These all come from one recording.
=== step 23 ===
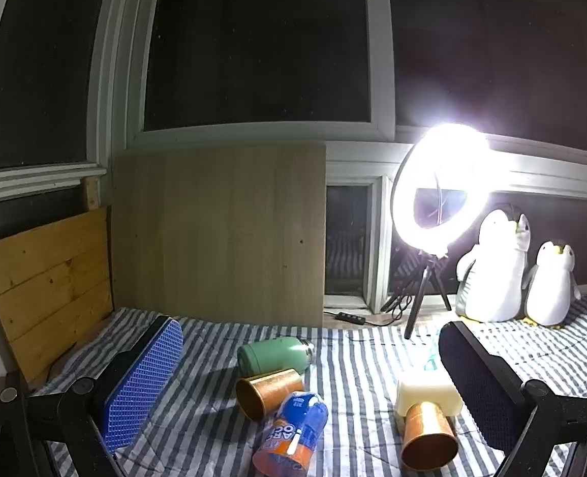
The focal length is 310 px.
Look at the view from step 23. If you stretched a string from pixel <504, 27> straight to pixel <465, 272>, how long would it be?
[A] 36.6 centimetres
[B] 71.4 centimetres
B

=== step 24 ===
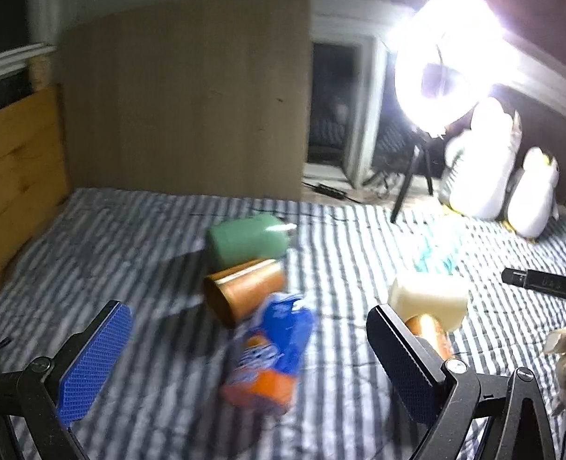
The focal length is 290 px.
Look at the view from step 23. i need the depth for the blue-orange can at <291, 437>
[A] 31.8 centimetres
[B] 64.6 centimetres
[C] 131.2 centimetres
A

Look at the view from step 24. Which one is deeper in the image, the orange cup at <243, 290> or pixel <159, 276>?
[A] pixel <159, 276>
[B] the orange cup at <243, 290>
A

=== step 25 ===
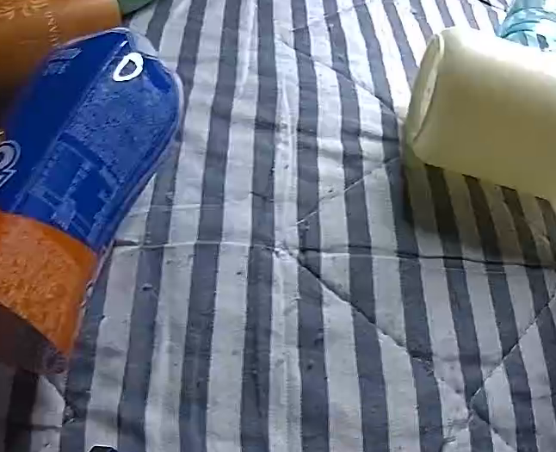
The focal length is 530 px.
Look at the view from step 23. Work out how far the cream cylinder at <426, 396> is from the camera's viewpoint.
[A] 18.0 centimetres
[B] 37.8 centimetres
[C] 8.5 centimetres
B

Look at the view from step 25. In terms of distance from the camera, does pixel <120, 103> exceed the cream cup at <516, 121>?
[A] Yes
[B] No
B

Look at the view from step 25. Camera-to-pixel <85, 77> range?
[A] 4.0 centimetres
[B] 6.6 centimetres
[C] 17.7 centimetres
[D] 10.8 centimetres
C

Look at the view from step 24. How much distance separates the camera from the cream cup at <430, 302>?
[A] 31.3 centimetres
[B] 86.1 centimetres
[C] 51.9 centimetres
A

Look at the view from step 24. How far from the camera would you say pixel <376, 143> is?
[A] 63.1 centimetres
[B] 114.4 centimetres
A

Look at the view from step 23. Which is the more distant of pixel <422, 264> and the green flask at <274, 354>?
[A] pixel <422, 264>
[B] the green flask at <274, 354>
A

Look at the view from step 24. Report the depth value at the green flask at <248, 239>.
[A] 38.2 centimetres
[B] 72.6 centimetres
A

